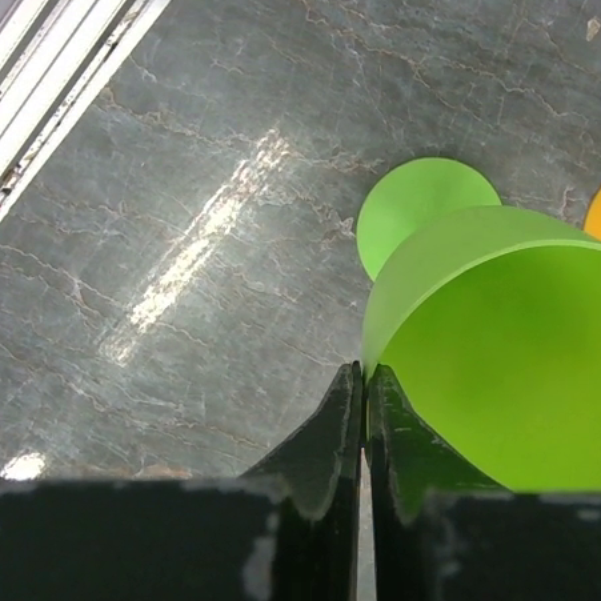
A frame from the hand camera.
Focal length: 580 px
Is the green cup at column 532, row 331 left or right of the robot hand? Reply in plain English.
It's right for the green cup at column 532, row 331.
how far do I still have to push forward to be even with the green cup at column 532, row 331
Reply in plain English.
Still 3.5 centimeters.
